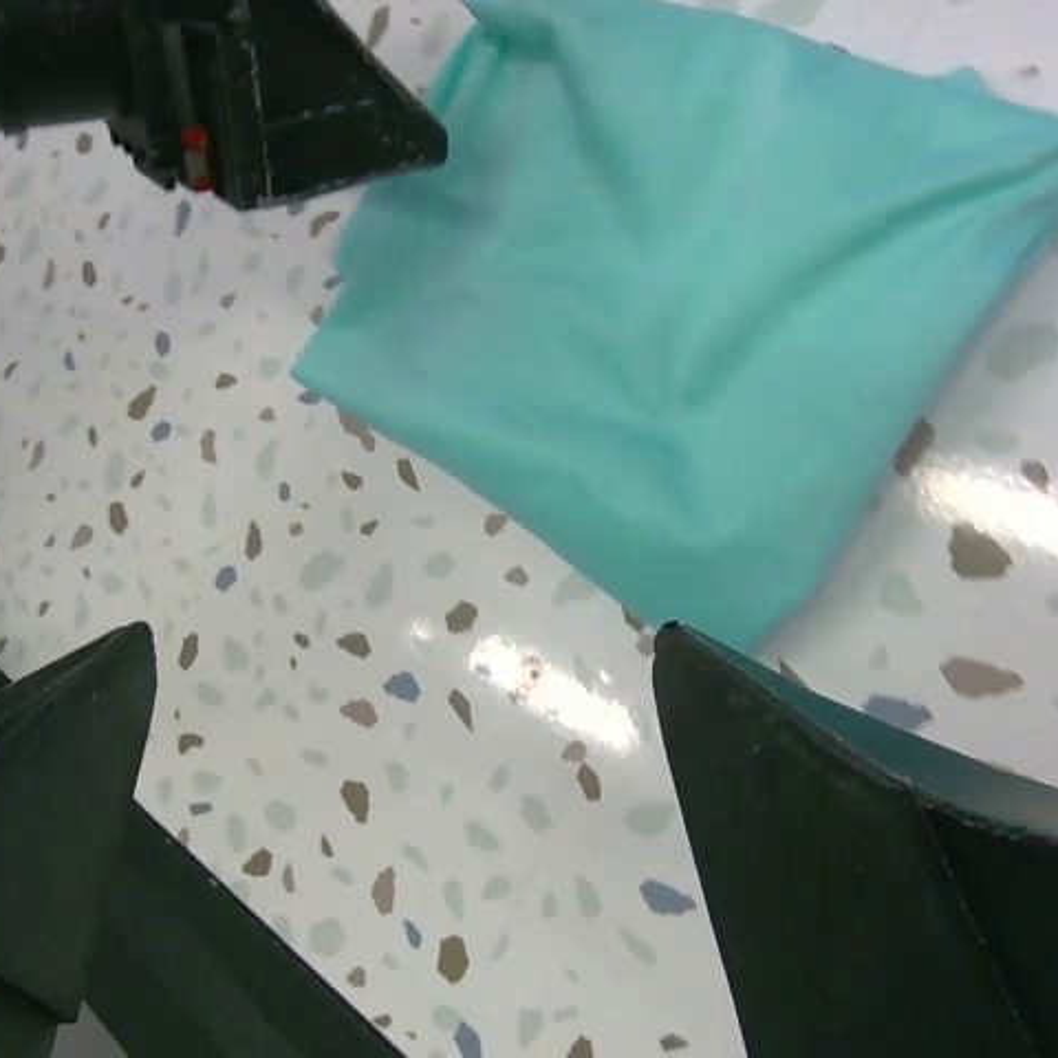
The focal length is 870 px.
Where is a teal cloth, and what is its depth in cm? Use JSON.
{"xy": [708, 247], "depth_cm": 30.7}
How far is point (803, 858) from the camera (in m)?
0.093
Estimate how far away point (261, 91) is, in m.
0.257
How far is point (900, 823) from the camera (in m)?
0.074
